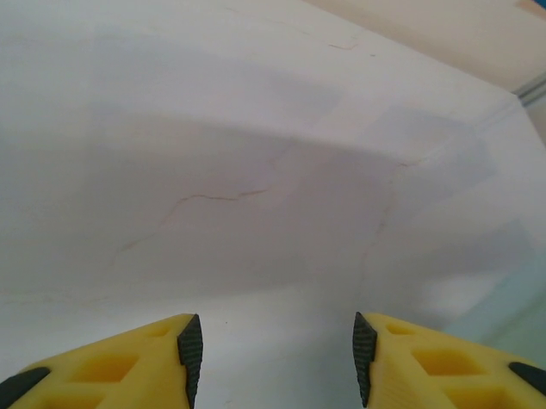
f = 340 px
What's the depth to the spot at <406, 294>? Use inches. 11.7
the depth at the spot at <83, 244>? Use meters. 0.190
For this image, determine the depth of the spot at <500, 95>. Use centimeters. 64.1
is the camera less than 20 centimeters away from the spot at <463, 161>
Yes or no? no
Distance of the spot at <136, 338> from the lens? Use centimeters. 7.6
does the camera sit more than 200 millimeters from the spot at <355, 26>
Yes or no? yes
